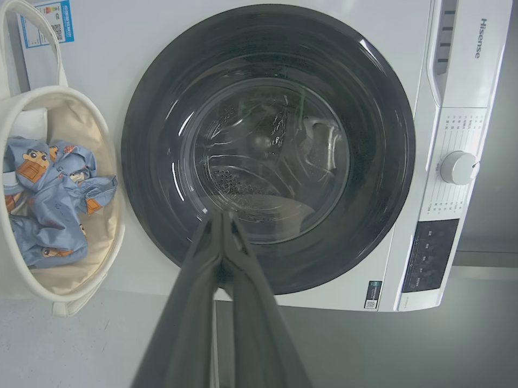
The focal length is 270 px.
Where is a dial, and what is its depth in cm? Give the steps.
Position in the image: (458, 167)
Edge pixels: (452, 183), (461, 150)
Span in the image = √((461 - 452)² + (183 - 150)²) = 34 px
Real span ≈ 5.2 cm
Distance = focal length × real span / span in the image = 270 × 5.2 / 34 = 41.3 cm
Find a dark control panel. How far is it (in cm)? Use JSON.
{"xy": [429, 253], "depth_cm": 46.3}
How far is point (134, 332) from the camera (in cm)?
98.5
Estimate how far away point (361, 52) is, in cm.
36.7
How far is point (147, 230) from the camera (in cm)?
51.4
